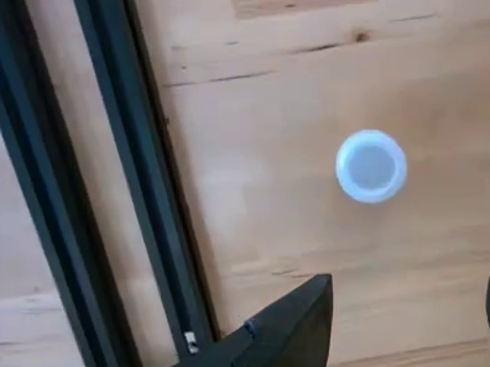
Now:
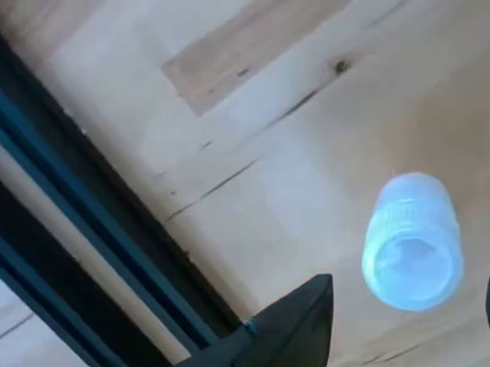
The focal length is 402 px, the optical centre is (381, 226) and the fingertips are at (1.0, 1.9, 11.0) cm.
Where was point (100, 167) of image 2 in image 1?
[133, 19]
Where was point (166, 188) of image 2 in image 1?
[179, 60]
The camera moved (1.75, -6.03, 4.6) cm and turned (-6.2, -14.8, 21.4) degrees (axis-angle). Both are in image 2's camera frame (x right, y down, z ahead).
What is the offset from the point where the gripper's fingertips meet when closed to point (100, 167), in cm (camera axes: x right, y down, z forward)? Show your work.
In image 1: (133, 19)
Lens distortion: small
Corrected for the turn = (133, 19) rotated by (6.2, 14.8, -21.4) degrees = (191, 74)
Shift in y = 74 − 167 = -93 px
Pixels from centre = 74 − 226 = -152 px
Depth = (focal length × move down − pixels from centre × move ahead) / shift = (402 × (-6.03) − (-152) × 4.6) / (-93) = (-2424.06 − (-699.2)) / (-93) = -1724.86 / (-93) = 18.5 cm
Right of the camera ≈ -13.1 cm
Down from the camera ≈ -2.7 cm
Offset = (right, down, depth) − fingertips = (-13.1, -2.7, 18.5) − (1.0, 1.9, 11.0) = (-14.1, -4.6, 7.5) cm
Would closing now pinch that exact spot? no
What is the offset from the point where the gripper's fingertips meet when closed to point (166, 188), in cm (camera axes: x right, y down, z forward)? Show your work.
In image 1: (179, 60)
Lens distortion: small
Corrected for the turn = (179, 60) rotated by (6.2, 14.8, -21.4) degrees = (240, 91)
Shift in y = 91 − 188 = -97 px
Pixels from centre = 91 − 226 = -135 px
Depth = (focal length × move down − pixels from centre × move ahead) / shift = (402 × (-6.03) − (-135) × 4.6) / (-97) = (-2424.06 − (-621)) / (-97) = -1803.06 / (-97) = 18.6 cm
Right of the camera = (x − centre x) × depth / focal length = (166 − 381) × 18.6 / 402 = -9.9 cm
Down from the camera = (y − centre y) × depth / focal length = (188 − 226) × 18.6 / 402 = -1.8 cm
Offset = (right, down, depth) − fingertips = (-9.9, -1.8, 18.6) − (1.0, 1.9, 11.0) = (-10.9, -3.7, 7.6) cm
Would closing now pinch that exact spot? no
